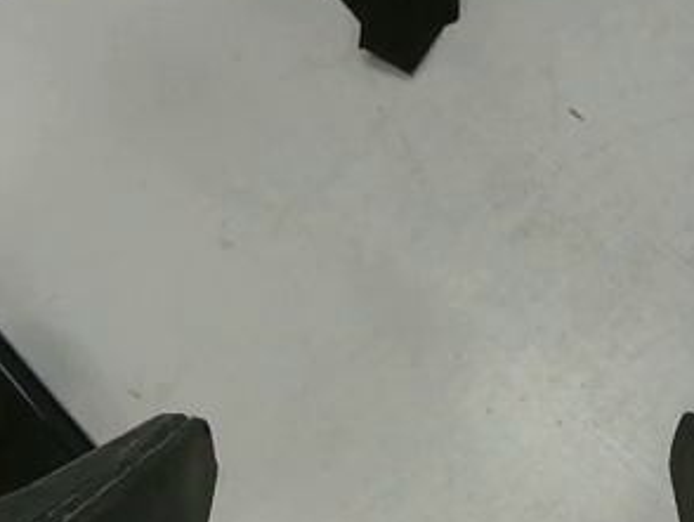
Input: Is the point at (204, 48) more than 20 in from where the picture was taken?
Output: Yes.
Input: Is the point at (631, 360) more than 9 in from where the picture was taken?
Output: Yes.
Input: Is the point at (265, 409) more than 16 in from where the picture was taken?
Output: Yes.
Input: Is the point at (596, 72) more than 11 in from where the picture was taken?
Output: Yes.
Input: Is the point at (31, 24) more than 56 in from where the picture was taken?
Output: No.
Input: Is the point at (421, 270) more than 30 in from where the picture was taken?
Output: No.
